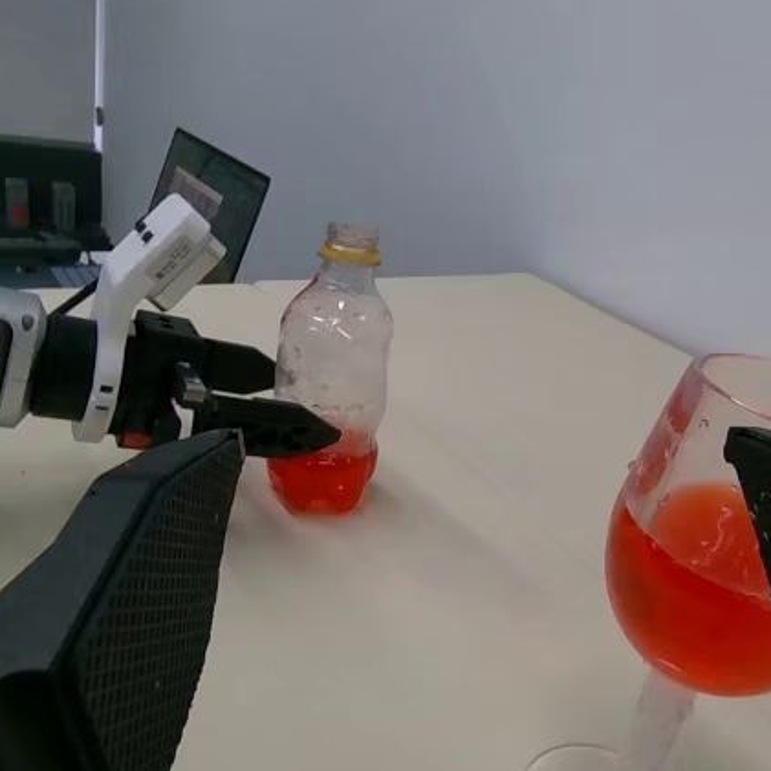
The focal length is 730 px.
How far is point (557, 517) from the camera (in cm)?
43.8
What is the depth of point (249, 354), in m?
0.393
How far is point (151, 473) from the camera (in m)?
0.078
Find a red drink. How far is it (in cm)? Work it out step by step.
Pixel: (323, 482)
Endpoints: (279, 495), (377, 464)
Span in the image = √((377 − 279)² + (495 − 464)²) = 103 px
Actual span ≈ 5.6 cm
Distance from the camera = focal length × actual span ÷ span in the image = 730 × 5.6 ÷ 103 = 39.7 cm
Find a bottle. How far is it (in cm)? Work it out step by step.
Pixel: (336, 326)
Endpoints: (318, 514), (346, 226)
Span in the image = √((346 − 318)² + (514 − 226)²) = 289 px
Actual span ≈ 15.4 cm
Distance from the camera = focal length × actual span ÷ span in the image = 730 × 15.4 ÷ 289 = 38.9 cm
